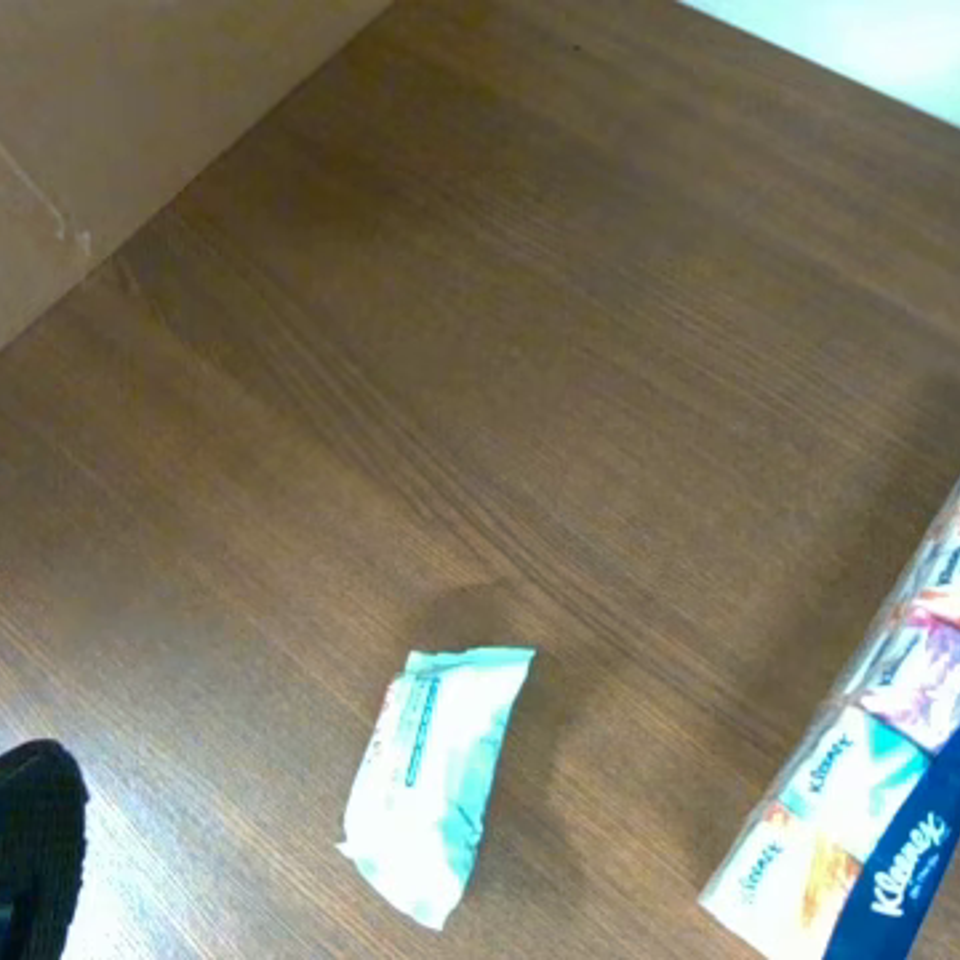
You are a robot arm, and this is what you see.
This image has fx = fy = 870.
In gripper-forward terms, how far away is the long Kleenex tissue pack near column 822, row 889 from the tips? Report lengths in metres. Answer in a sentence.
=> Measured along the approach axis, the fingertips are short of the long Kleenex tissue pack near column 822, row 889 by 0.169 m.
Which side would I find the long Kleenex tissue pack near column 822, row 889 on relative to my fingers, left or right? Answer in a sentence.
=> To grasp the long Kleenex tissue pack near column 822, row 889, the jaws have to slide right.
